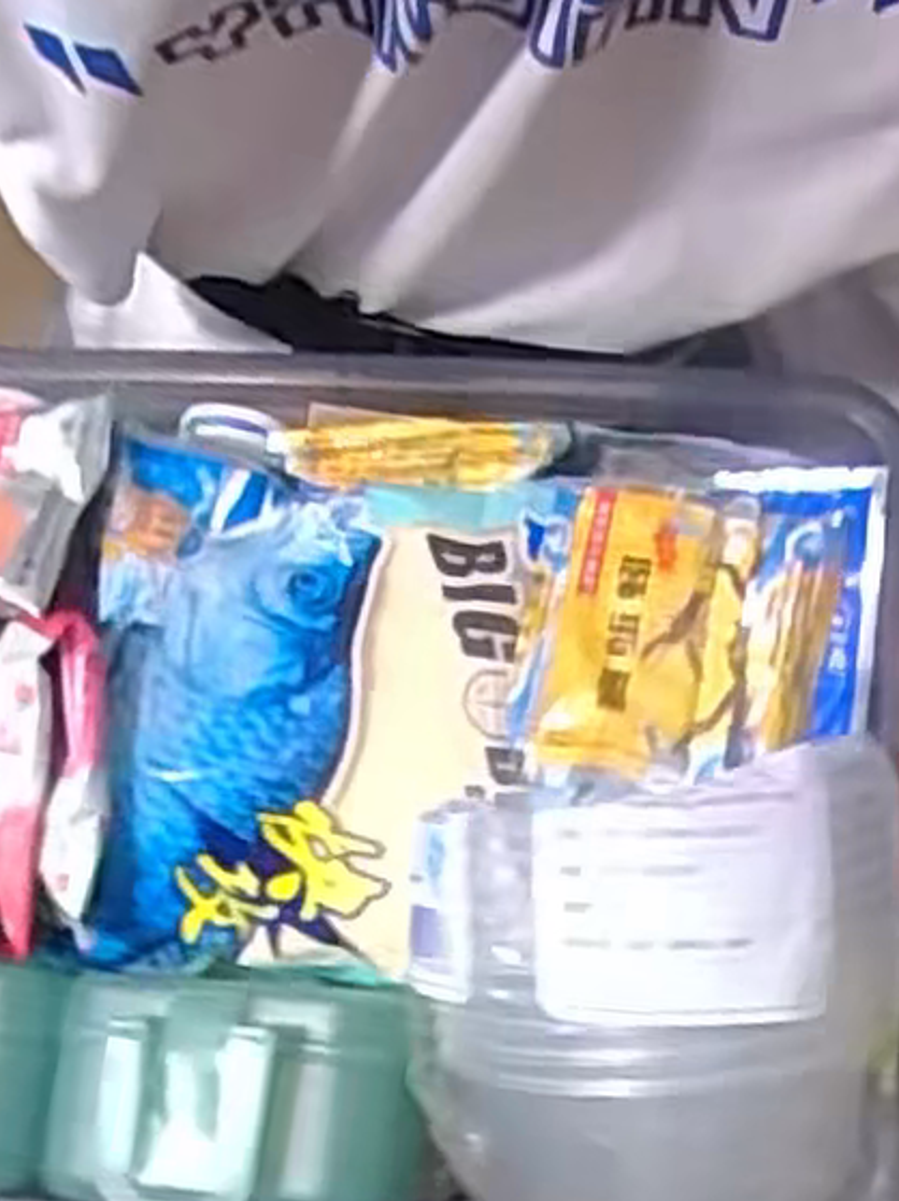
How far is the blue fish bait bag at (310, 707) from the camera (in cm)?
47.3
